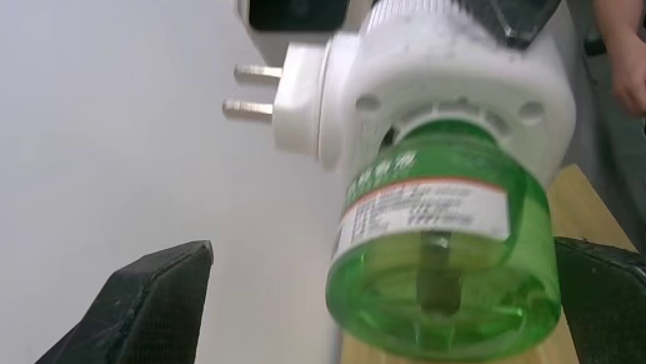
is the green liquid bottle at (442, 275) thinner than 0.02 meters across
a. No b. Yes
a
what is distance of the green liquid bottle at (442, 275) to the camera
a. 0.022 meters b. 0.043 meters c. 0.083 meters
c
